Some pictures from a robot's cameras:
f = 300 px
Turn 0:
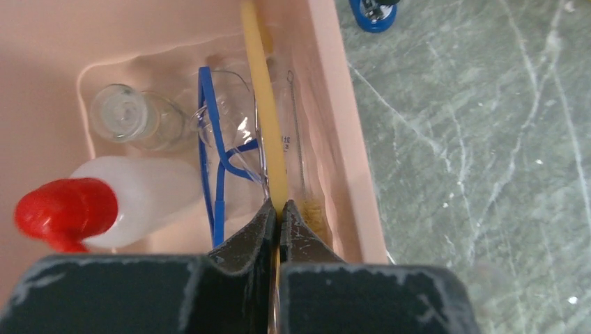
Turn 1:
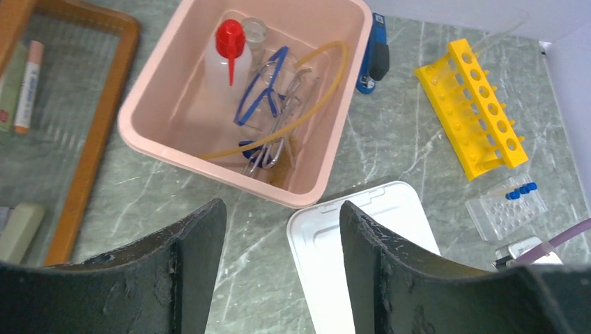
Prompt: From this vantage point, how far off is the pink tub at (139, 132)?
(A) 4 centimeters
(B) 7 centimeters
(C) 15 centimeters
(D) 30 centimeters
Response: D

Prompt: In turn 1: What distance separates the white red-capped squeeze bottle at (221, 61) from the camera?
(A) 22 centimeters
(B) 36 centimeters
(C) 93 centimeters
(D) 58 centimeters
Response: B

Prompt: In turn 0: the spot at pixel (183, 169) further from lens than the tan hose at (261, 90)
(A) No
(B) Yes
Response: B

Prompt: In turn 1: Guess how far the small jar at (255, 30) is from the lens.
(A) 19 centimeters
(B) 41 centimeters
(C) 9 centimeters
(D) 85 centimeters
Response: B

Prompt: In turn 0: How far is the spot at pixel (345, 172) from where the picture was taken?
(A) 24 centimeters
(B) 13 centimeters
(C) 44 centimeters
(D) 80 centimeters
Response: B

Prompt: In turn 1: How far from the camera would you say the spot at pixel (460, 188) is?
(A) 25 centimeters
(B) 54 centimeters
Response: B

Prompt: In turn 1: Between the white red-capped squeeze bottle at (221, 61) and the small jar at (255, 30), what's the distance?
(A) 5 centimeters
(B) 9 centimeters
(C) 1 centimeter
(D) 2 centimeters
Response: B

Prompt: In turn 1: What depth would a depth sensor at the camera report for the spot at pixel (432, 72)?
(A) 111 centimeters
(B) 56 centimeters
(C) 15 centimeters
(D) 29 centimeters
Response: B

